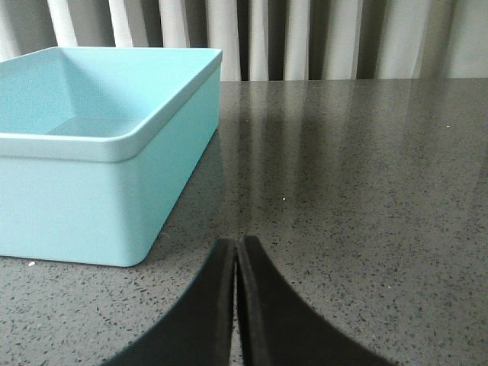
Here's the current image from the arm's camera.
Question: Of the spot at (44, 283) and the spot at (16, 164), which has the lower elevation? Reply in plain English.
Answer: Of the spot at (44, 283) and the spot at (16, 164), the spot at (44, 283) is lower.

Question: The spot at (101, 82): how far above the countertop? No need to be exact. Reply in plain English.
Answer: Measured up from the countertop, the spot at (101, 82) is at 6 cm.

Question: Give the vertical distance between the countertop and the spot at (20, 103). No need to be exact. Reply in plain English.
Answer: Relative to the countertop, the height of the spot at (20, 103) is 5 cm.

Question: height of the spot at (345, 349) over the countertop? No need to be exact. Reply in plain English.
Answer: Relative to the countertop, the height of the spot at (345, 349) is 13 cm.

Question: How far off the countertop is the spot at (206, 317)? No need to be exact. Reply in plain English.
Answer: The spot at (206, 317) is 13 cm above the countertop.

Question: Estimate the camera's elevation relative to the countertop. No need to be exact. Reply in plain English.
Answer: The camera is 19 cm above the countertop.

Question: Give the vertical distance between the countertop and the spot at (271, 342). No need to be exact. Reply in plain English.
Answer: The spot at (271, 342) is 13 cm above the countertop.

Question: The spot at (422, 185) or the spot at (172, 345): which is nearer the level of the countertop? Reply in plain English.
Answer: Of the spot at (422, 185) and the spot at (172, 345), the spot at (422, 185) is lower.

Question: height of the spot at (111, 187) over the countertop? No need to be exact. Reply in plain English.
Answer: The spot at (111, 187) is 7 cm above the countertop.

